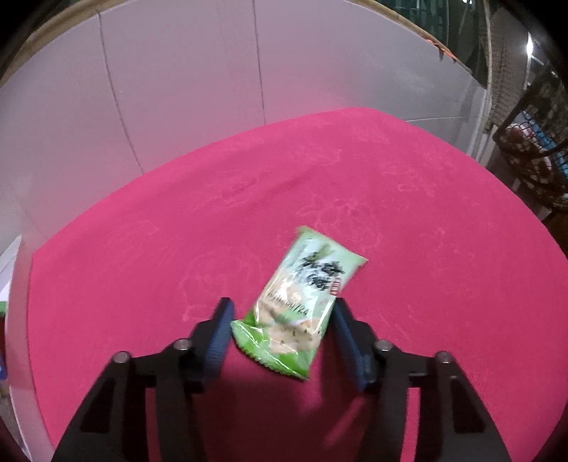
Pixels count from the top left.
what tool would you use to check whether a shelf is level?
a spirit level

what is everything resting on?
a bright pink cloth-like surface

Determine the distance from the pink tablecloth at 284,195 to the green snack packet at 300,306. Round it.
About 0.10 m, straight-line.

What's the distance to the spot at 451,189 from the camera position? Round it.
Roughly 0.19 m.

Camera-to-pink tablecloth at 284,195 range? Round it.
The camera is 0.18 m from the pink tablecloth at 284,195.

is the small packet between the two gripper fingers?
yes, it sits between the tips of the two black fingers.

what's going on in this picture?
a black two-fingered gripper is reaching toward a small pale green and white packet on a bright pink surface, with a light grey panel behind it.

